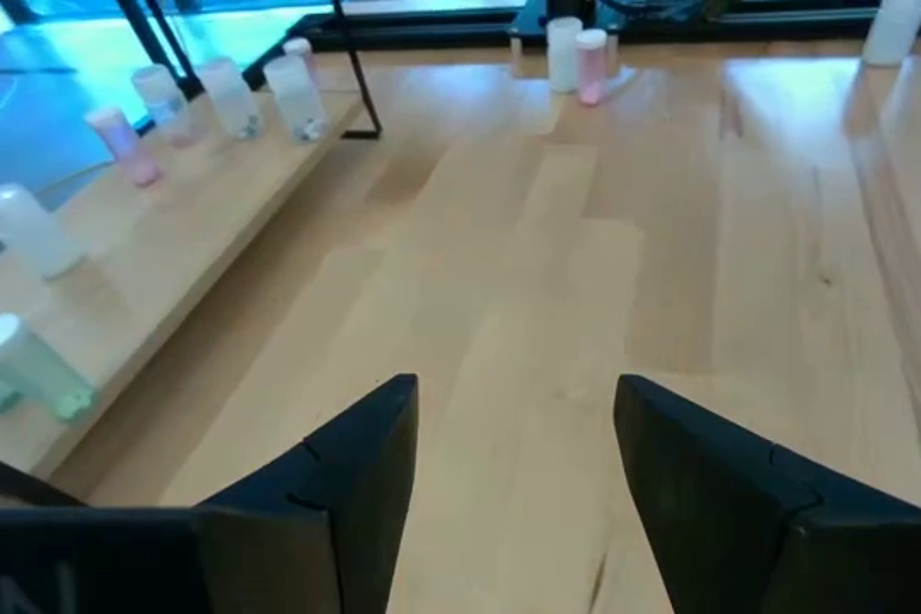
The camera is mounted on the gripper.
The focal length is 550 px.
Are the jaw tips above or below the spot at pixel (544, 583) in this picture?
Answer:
above
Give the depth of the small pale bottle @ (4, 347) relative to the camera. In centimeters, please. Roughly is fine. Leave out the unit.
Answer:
26
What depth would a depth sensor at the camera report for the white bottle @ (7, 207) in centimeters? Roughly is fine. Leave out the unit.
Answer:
36
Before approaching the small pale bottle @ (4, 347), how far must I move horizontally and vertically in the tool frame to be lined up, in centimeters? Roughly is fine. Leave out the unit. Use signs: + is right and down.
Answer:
(-23, 5)
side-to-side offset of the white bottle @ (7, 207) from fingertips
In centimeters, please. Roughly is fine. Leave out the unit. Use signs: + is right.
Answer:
-31
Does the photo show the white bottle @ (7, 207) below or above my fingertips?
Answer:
above
